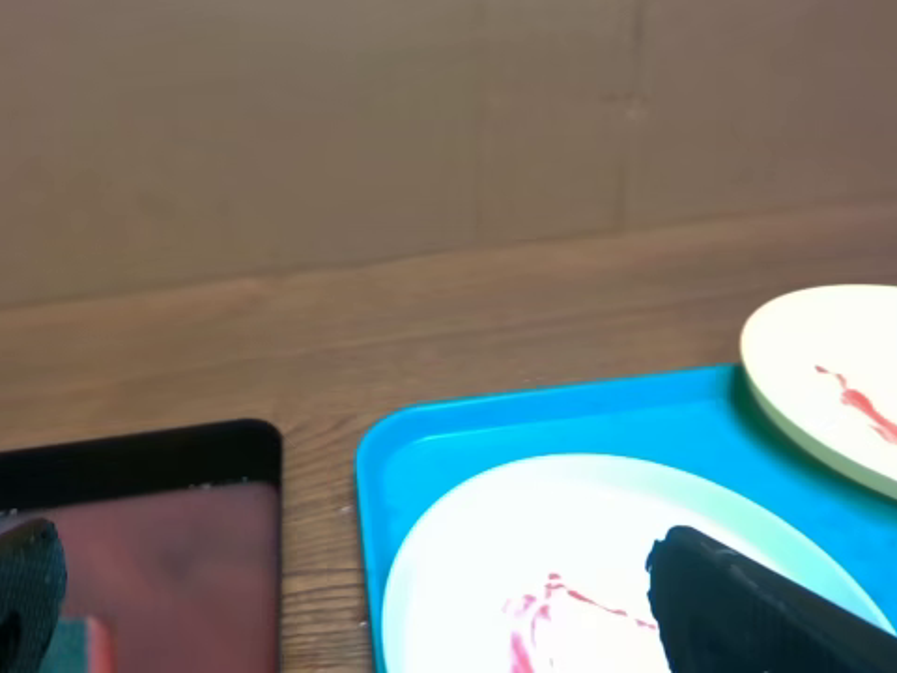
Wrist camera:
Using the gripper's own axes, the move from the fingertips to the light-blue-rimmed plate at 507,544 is 3 in right, 6 in down and 6 in forward.
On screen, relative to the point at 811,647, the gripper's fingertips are higher.
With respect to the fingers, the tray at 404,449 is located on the right.
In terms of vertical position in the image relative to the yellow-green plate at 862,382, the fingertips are further down.
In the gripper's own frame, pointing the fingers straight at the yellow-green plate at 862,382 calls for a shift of 12 in right and 4 in down.
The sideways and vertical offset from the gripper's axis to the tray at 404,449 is 1 in right and 6 in down.
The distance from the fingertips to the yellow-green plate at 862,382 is 15 in.
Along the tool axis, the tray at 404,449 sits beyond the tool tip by 9 in.
